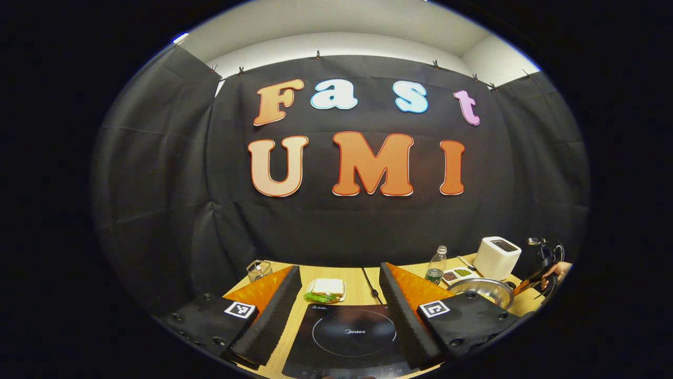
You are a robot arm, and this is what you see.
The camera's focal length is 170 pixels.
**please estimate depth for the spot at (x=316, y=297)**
From where the picture was taken, the spot at (x=316, y=297) is about 16.1 inches away.

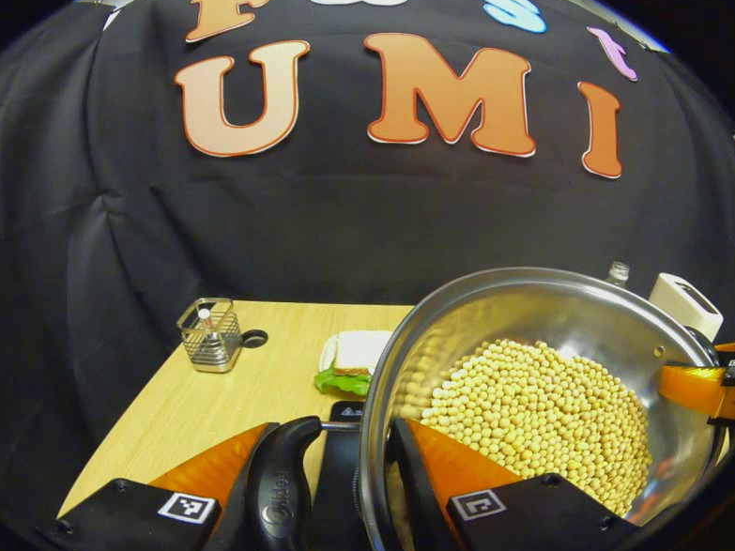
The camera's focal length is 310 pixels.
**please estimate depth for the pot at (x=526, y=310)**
From where the picture was taken, the pot at (x=526, y=310) is about 8.1 inches away.

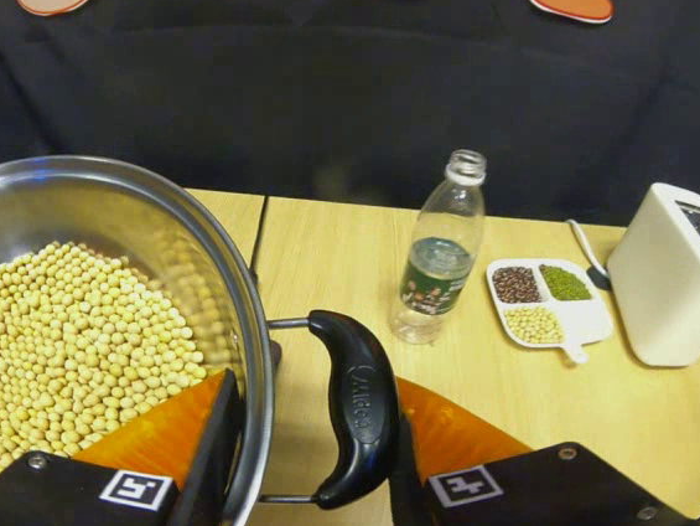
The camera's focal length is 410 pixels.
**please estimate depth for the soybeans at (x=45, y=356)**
From where the picture was taken, the soybeans at (x=45, y=356) is about 6.2 inches away.

